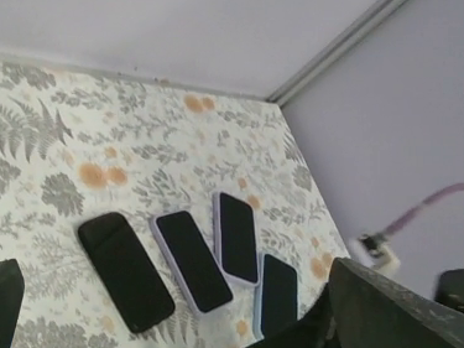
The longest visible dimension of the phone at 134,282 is 15.3 centimetres.
